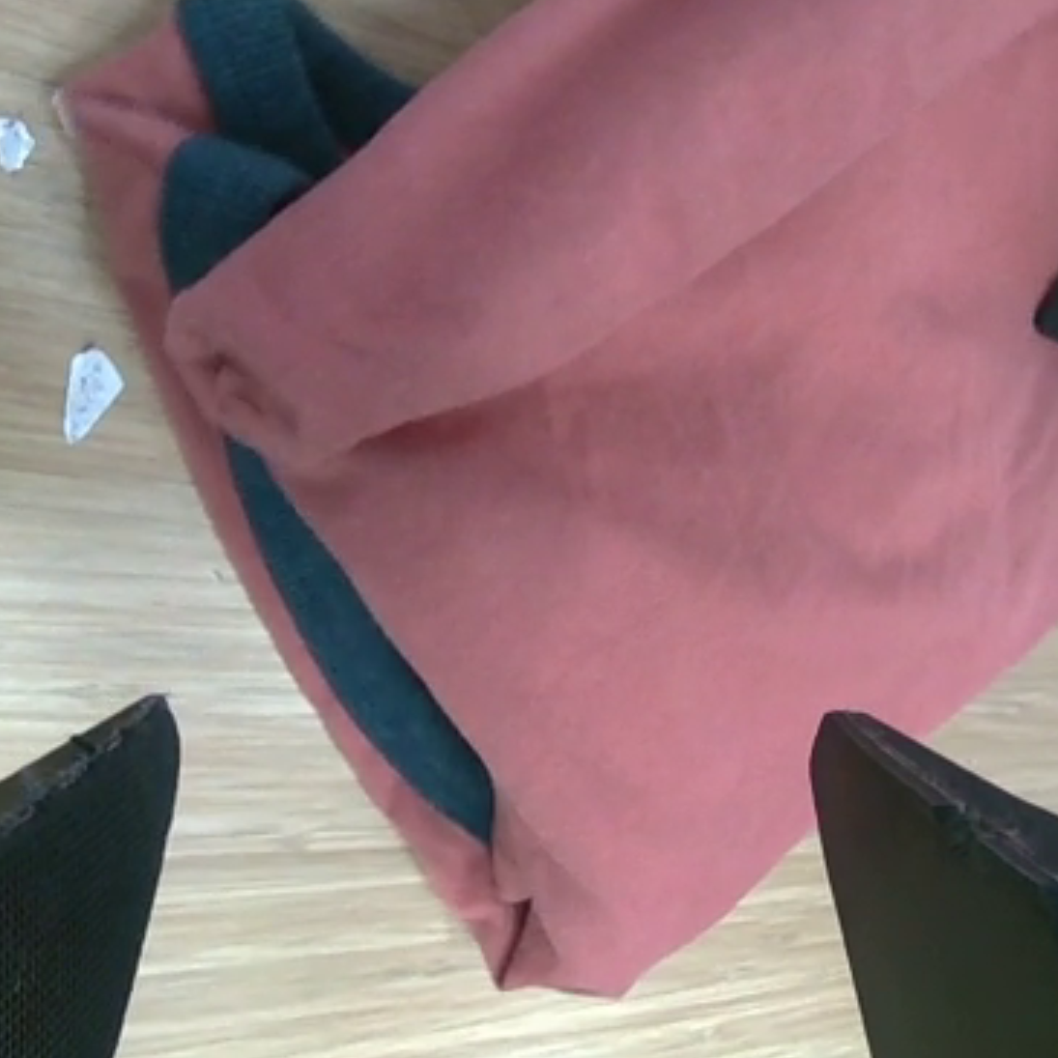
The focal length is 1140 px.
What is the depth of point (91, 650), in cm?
21.2
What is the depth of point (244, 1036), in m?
0.26
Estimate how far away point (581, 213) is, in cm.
17.2
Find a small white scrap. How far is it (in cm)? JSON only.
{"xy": [94, 386], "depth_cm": 19.6}
